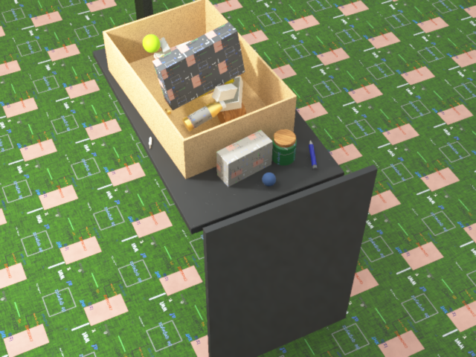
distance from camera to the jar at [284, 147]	2.4 m
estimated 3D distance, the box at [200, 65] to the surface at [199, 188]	0.4 m
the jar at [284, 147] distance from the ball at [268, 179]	0.1 m
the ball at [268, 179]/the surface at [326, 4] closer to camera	The ball at [268, 179]
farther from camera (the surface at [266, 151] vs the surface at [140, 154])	The surface at [140, 154]
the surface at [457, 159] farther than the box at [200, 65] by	1.0 m
